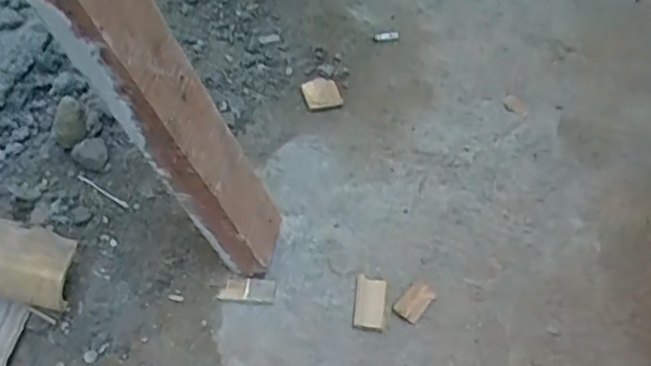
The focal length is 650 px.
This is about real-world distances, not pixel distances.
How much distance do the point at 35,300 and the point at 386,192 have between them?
336 millimetres

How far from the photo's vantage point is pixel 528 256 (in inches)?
24.16

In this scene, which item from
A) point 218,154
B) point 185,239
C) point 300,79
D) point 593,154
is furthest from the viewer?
point 300,79

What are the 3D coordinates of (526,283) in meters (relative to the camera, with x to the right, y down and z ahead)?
(0.184, 0.092, 0.593)

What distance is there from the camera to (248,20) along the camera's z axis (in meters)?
0.841

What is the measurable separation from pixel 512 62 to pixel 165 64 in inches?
19.49

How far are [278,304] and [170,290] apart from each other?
100mm

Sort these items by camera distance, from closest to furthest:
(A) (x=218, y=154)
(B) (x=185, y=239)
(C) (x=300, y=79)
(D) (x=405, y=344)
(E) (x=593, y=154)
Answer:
(A) (x=218, y=154)
(D) (x=405, y=344)
(B) (x=185, y=239)
(E) (x=593, y=154)
(C) (x=300, y=79)

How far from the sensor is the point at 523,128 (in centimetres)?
72.3

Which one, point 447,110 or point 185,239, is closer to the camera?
point 185,239

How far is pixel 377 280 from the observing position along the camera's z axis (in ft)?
1.906

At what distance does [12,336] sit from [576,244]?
51.5 cm

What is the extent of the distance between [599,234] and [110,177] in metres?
0.489

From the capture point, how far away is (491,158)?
688 mm

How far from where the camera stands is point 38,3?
14.85 inches

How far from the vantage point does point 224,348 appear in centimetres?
53.6

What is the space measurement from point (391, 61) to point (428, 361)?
1.266ft

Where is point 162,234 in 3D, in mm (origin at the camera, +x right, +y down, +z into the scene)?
(-157, 50, 622)

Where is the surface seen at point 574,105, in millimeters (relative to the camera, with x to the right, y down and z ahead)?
(288, -90, 749)

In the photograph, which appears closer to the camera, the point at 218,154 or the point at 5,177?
the point at 218,154

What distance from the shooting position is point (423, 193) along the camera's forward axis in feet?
2.162

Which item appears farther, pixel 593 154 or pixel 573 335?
pixel 593 154

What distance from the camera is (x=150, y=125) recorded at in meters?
0.441
